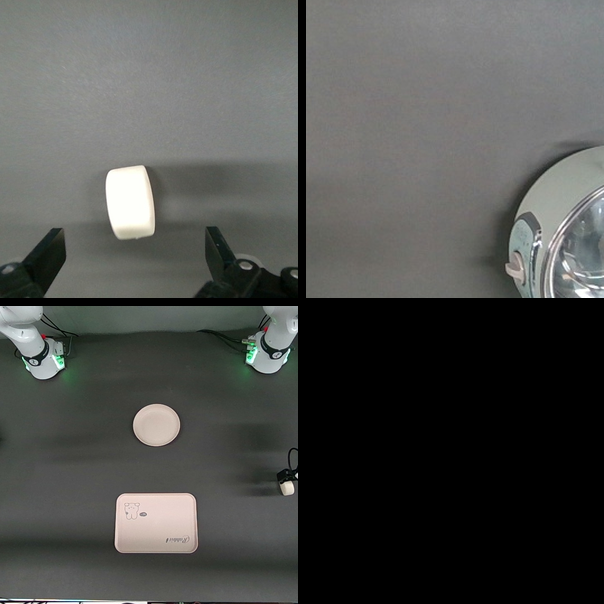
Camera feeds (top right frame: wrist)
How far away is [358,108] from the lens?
546 millimetres

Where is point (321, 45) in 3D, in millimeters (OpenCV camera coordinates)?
(-165, -129, 524)

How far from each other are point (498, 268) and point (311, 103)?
1.124 ft

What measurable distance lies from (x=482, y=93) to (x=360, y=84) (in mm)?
155

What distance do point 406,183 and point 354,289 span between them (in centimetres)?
17.4

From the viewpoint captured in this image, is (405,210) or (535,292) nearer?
(535,292)

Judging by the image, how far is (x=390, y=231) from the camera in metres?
0.59

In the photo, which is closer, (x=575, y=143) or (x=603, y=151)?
(x=603, y=151)

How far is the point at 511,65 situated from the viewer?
0.56 meters

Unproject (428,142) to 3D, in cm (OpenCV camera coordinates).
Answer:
(-3.6, -0.8, 56.9)

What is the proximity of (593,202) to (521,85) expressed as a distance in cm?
17.7

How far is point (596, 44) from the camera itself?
0.57m

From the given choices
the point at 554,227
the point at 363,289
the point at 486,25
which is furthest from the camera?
the point at 363,289

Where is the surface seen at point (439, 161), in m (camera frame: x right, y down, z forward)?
(-0.021, 0.017, 0.576)

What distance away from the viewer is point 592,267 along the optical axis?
0.60 m

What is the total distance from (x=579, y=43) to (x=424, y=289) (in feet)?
1.27

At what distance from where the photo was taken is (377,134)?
1.826ft

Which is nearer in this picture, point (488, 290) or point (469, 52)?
point (469, 52)

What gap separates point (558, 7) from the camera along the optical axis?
0.56m

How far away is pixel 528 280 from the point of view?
50.7cm

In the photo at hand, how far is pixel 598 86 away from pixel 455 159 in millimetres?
202

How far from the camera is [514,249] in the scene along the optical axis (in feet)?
1.77

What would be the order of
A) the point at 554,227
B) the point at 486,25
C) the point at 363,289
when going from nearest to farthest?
1. the point at 554,227
2. the point at 486,25
3. the point at 363,289
